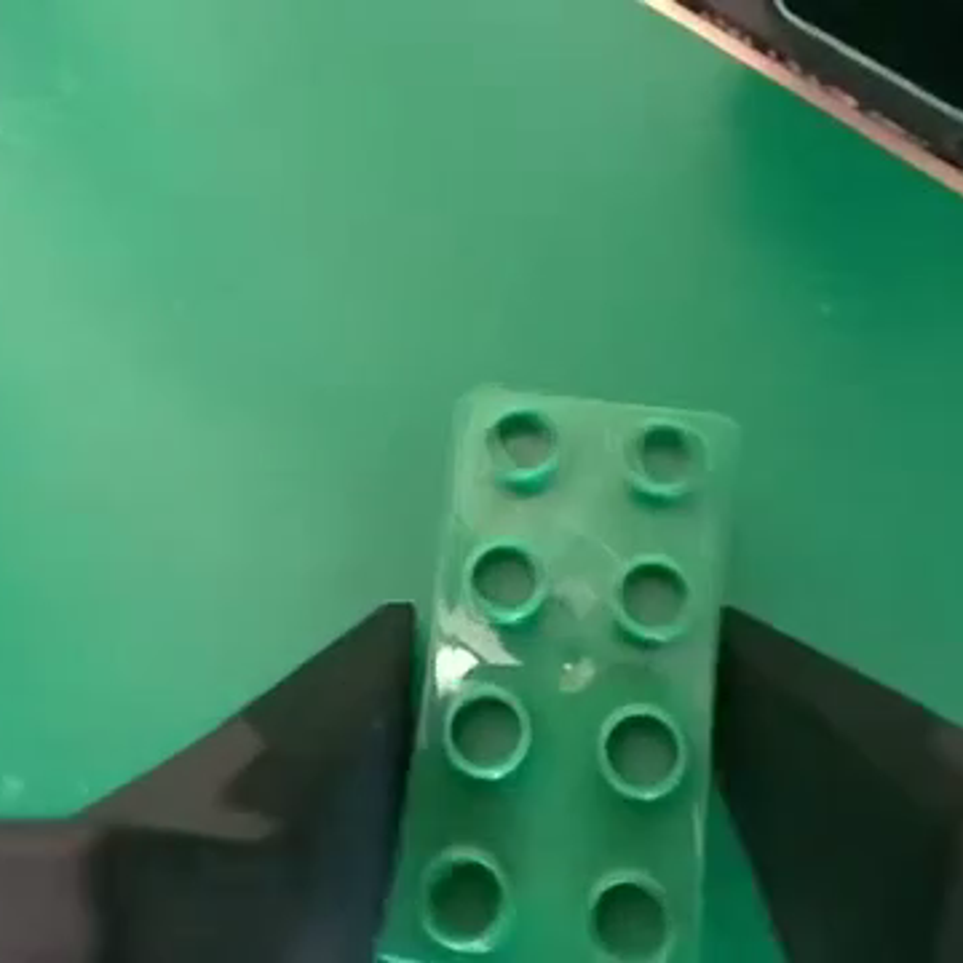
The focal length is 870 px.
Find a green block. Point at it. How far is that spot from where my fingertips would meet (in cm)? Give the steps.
Where the fingertips would meet: pixel (561, 643), depth ≈ 11.0 cm
Green block: pixel (560, 774), depth ≈ 8.5 cm
Ahead = object depth - fingertip depth = 8.5 - 11.0 = -2.5 cm
Right of the fingertips ≈ -0.2 cm
Down from the fingertips ≈ 0.9 cm
Total distance = sqrt(ahead^2 + right^2 + down^2) = sqrt((-2.5)^2 + (-0.2)^2 + 0.9^2) = 2.7 cm
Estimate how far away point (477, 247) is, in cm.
12.8
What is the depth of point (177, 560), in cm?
11.4
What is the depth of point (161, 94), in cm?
13.9
